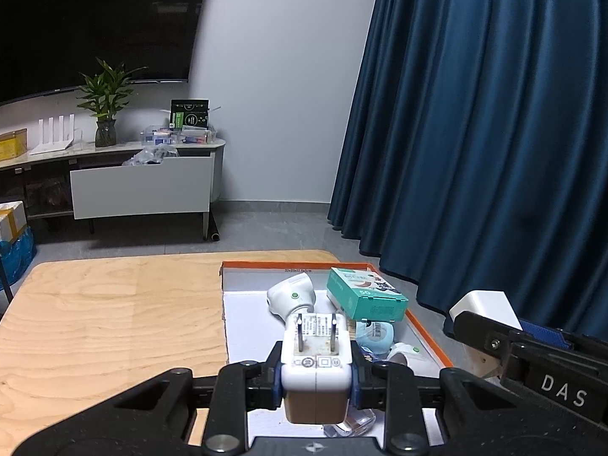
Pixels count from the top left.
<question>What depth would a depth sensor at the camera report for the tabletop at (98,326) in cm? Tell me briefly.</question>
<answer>The depth is 27.0 cm.</answer>
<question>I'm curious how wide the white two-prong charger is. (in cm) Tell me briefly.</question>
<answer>2.5 cm or so.</answer>
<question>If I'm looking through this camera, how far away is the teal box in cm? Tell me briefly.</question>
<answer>Estimated at 24.2 cm.</answer>
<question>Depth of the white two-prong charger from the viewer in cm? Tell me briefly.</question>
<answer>10.4 cm from the camera.</answer>
